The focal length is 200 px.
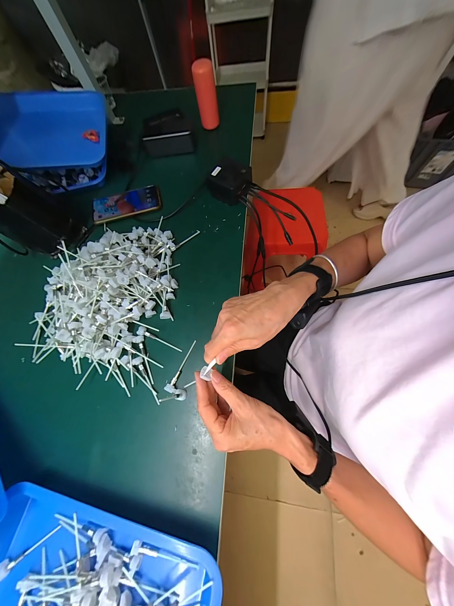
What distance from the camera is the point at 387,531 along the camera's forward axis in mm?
226

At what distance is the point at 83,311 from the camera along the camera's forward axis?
366mm

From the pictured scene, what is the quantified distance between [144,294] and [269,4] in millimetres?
2026

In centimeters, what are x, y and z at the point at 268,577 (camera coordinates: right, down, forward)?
(17.6, 114.7, 84.0)

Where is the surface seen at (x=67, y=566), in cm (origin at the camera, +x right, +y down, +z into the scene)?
(-22.0, 36.1, 27.6)

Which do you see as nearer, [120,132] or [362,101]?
[120,132]

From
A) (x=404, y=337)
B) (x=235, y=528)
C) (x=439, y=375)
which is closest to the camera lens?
(x=439, y=375)

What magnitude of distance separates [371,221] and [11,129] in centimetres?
177.2

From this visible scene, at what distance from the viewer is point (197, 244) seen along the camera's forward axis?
43.9 cm

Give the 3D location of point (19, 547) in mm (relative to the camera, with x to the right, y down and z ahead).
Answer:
(-307, 362, 297)

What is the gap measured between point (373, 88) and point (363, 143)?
2.319 feet

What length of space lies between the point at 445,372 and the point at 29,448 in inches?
23.09

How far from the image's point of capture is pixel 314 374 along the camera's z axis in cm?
36.1

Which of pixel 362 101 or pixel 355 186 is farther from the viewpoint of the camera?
pixel 355 186

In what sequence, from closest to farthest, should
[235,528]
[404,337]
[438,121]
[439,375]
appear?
[439,375], [404,337], [235,528], [438,121]

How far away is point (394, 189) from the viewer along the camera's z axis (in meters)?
1.20

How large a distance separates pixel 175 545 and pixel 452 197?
0.50m

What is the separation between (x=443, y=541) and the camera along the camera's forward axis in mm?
161

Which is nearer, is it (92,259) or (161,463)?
(161,463)

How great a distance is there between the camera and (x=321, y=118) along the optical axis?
0.72 meters

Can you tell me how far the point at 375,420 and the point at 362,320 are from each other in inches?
4.04

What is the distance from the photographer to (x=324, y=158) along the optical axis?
888 mm

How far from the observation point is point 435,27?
0.58 metres
